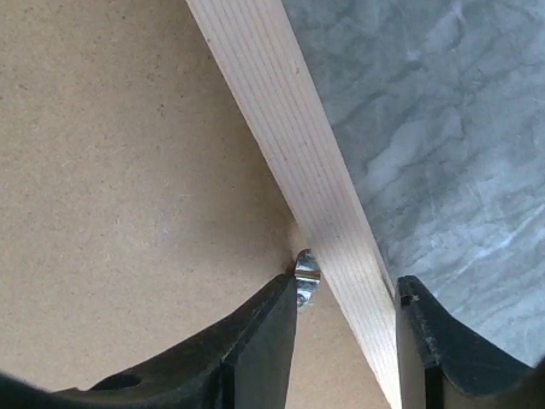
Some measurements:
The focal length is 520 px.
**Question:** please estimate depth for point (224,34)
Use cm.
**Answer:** 11.7 cm

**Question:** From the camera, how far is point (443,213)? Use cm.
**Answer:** 15.2 cm

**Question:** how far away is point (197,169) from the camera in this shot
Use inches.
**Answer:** 5.6 in

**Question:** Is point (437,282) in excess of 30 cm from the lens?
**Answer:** no

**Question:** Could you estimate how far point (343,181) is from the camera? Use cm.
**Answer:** 13.7 cm

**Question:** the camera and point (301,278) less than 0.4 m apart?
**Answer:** yes

